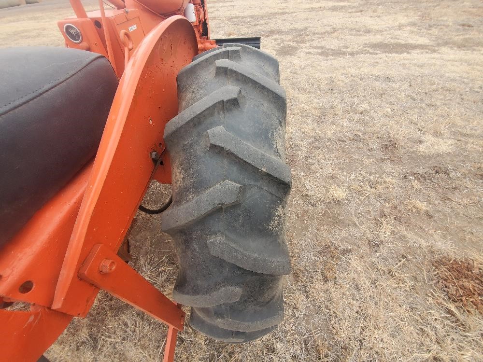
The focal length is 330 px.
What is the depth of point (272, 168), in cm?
89.4
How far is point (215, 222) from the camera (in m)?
0.850
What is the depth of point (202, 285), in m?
0.890
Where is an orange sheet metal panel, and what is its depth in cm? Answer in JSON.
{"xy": [125, 153], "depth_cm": 86.0}
